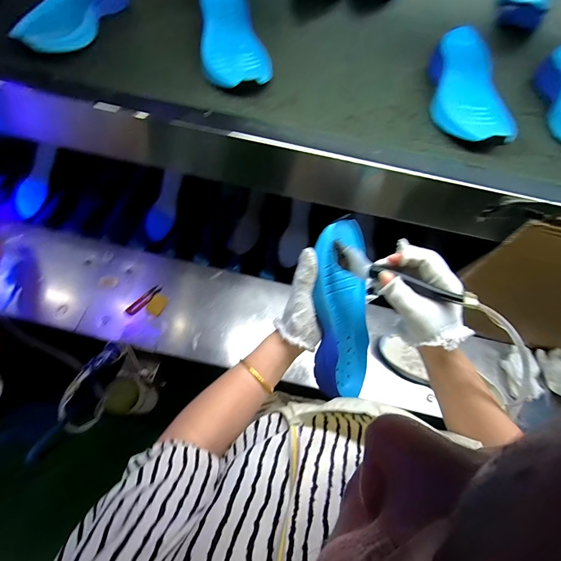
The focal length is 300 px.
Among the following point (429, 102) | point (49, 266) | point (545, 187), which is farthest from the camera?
point (49, 266)

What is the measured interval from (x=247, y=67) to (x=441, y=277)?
0.42m

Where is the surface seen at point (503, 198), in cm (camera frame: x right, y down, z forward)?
(30.8, -11.3, 41.2)

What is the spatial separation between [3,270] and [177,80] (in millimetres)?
670

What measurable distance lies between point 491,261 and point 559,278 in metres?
0.14

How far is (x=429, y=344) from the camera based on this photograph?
0.32m

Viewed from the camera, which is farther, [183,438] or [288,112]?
[288,112]

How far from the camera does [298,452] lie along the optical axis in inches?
9.86

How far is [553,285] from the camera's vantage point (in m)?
0.58

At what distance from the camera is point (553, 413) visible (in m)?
0.71

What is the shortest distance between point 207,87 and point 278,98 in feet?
0.38

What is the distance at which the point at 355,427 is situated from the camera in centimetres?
30.3

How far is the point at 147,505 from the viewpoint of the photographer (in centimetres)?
21.4

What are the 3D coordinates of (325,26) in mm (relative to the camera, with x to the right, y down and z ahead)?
(91, -514, 605)

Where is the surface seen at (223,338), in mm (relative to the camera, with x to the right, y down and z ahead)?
(-138, 139, 723)

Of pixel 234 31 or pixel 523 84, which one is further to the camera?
pixel 523 84

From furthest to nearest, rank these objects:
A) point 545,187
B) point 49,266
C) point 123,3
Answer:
point 49,266, point 123,3, point 545,187

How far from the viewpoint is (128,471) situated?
29.0 cm

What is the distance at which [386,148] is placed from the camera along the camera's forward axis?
0.41 metres

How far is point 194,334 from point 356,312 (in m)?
0.44

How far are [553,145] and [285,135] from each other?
422 mm

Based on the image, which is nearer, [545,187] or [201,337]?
[545,187]

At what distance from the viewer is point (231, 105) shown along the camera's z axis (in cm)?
45.3
